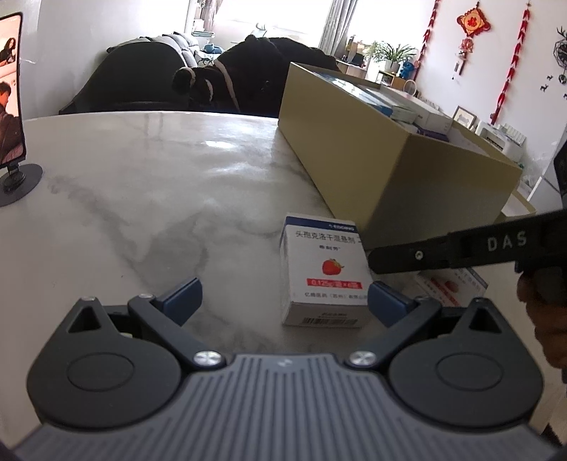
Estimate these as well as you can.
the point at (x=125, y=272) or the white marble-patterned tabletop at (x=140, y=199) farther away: white marble-patterned tabletop at (x=140, y=199)
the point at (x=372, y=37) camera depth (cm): 318
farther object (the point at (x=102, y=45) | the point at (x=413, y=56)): point at (x=413, y=56)
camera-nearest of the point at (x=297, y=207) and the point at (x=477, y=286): point at (x=477, y=286)
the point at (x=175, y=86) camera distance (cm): 71
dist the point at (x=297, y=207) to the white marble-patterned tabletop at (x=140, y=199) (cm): 15
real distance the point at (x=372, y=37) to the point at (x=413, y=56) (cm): 113
